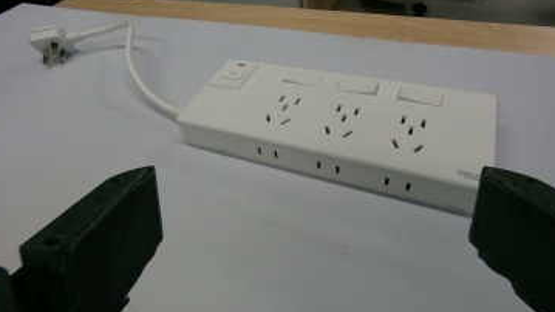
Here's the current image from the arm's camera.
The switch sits 27.7 cm from the camera.
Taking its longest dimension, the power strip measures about 20.9 cm.
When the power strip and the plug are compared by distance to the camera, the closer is the power strip.
